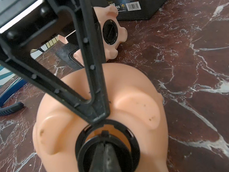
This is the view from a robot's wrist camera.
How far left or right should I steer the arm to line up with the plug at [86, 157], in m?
Close to 0.010 metres to the left.
